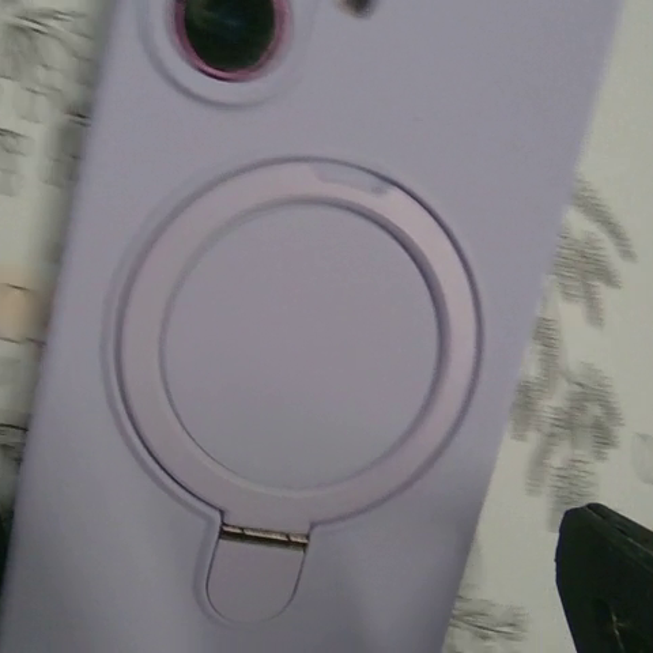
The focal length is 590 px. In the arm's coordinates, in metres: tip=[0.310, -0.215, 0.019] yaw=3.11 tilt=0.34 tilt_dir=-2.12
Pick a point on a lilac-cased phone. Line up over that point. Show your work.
Lilac-cased phone: at (306, 340)
Going straight down, the gripper lands at: (284, 537)
Offset right in the picture ≈ 0.004 m
Offset up in the picture ≈ 0.032 m
Picture right, in the arm's axes = (cos(yaw), sin(yaw)) = (cos(3.11), sin(3.11)) = (-1.000, 0.032)
Picture up, in the arm's axes = (-sin(yaw), cos(yaw)) = (-0.032, -1.000)
Move = offset right × picture right + offset up × picture up = 0.004 × (-1.000, 0.032) + 0.032 × (-0.032, -1.000) = (-0.005, -0.032) m
Goal = tip + move = (0.310, -0.215) + (-0.005, -0.032) = (0.305, -0.247) m
Length of the move = √((-0.005)² + (-0.032)²) = 0.032 m
Lined up before the move (within 0.02 m)? 0.032 ≥ 0.02, so no
